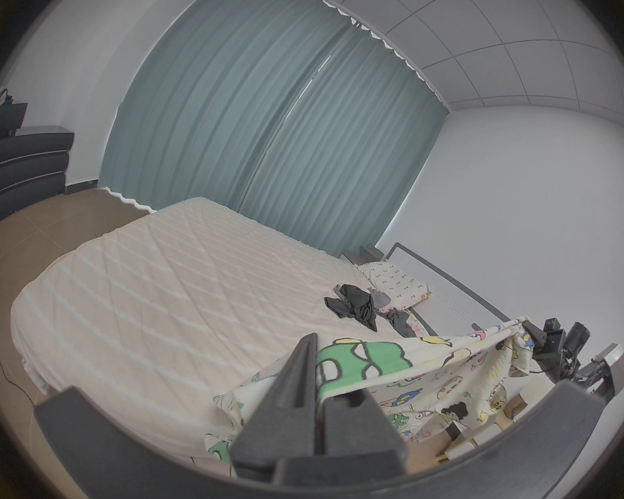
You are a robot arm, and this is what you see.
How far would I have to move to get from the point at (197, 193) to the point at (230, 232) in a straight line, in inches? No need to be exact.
Around 34 in.
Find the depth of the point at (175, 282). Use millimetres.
Its depth is about 462 mm.
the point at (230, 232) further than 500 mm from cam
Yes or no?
yes
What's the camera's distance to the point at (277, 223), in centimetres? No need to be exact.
That's 180 cm.
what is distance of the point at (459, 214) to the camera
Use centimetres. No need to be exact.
Depth: 133 cm.
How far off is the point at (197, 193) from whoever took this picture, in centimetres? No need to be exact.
Its depth is about 147 cm.
